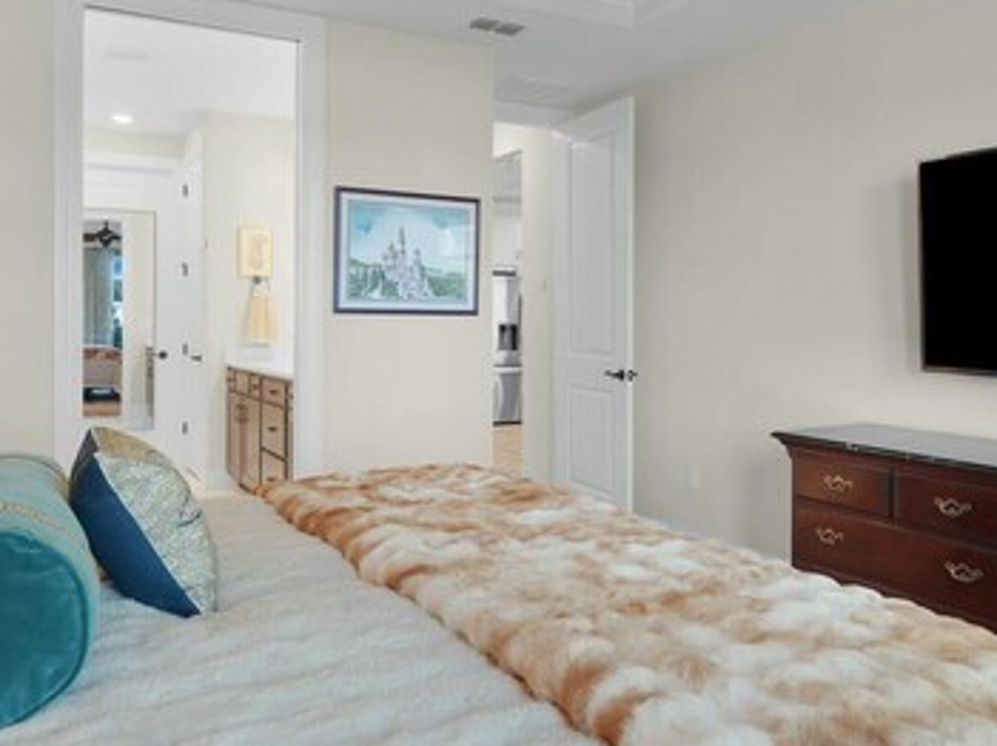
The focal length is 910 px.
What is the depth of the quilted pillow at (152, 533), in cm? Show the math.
Endpoints: (100, 427), (187, 617)
Real size ≈ 35.8 cm
Size in the image = √((187 − 100)² + (617 − 427)²) = 209 px
Distance from the camera = focal length × real size ÷ size in the image = 910 × 35.8 ÷ 209 = 155.9 cm
